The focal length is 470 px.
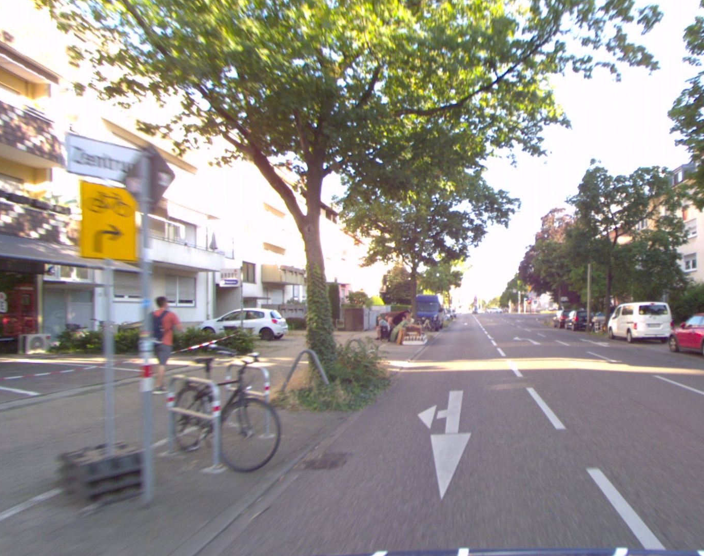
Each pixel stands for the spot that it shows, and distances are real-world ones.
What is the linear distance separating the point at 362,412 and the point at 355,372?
6.29 feet

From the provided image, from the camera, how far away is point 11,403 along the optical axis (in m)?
9.33

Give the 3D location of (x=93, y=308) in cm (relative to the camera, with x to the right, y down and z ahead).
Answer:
(-923, 127, 2046)

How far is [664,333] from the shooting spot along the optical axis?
17339 millimetres

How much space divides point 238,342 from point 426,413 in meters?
9.73

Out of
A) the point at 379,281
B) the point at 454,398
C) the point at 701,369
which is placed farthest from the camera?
the point at 379,281

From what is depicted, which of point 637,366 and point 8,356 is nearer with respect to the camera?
point 637,366

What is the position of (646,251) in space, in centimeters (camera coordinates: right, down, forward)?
(1356, -133, 1917)

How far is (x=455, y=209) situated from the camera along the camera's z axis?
2394 centimetres

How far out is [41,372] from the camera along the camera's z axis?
13477mm

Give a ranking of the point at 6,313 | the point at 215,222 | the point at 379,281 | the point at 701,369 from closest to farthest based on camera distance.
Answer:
the point at 701,369 < the point at 6,313 < the point at 215,222 < the point at 379,281

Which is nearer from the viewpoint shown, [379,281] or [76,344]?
[76,344]

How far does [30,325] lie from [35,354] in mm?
1118

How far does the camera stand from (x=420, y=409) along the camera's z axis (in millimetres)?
7675

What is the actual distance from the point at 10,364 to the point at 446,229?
51.0ft

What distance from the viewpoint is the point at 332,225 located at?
51.3 metres

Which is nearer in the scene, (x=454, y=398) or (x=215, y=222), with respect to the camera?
(x=454, y=398)

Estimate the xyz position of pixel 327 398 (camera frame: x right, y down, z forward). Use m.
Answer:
(-0.31, 1.96, 7.75)

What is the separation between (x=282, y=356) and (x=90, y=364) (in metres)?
5.09

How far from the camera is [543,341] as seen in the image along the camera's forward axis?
64.5ft

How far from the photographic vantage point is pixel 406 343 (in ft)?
66.0

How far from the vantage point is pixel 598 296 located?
134ft

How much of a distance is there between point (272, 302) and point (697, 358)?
28788 millimetres
